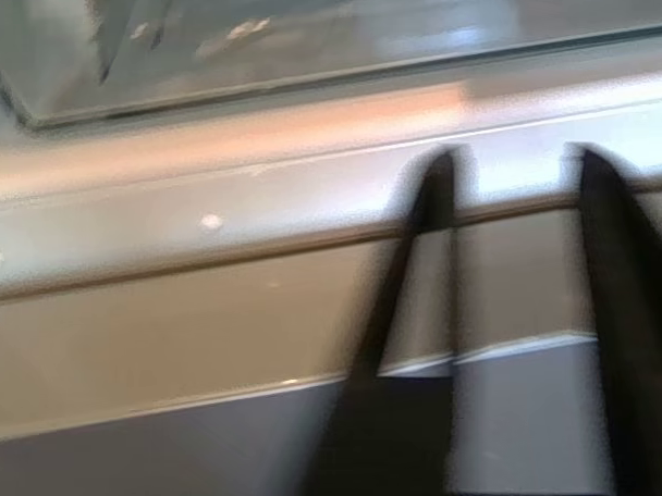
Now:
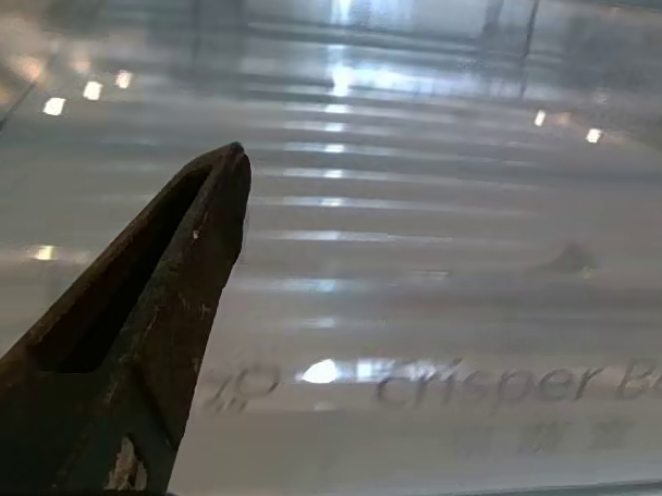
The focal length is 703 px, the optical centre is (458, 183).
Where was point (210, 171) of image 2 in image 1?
on the gripper
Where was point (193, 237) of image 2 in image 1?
on the gripper
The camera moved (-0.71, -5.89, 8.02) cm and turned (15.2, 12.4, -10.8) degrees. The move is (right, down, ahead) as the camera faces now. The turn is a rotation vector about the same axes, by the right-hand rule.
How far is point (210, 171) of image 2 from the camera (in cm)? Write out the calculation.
Same point in image 1: it moves with the camera, so can't triangulate
Depth by eye ≈ 10.8 cm
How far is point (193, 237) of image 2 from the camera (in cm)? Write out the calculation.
Same point in image 1: it moves with the camera, so can't triangulate
Depth by eye ≈ 9.4 cm
